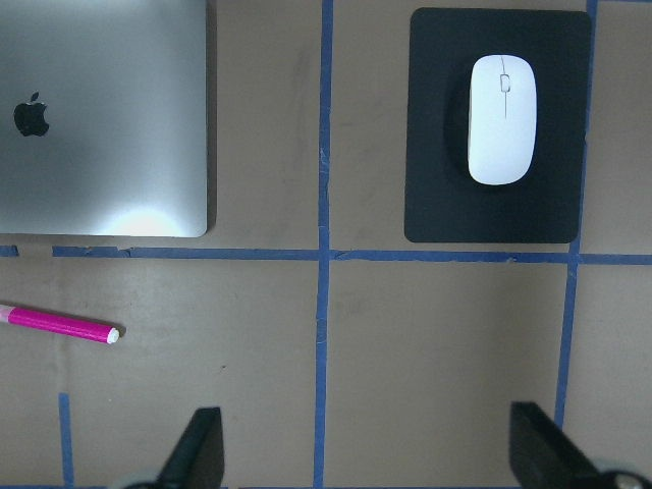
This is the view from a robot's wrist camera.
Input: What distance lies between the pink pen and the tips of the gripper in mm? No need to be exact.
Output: About 404 millimeters from the pink pen.
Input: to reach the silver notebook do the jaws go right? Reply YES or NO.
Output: NO.
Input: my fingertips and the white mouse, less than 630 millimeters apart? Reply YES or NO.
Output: YES.
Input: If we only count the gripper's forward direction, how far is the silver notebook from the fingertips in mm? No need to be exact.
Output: Close to 270 millimeters.
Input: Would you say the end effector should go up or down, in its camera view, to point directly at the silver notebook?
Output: Up, in the camera frame.
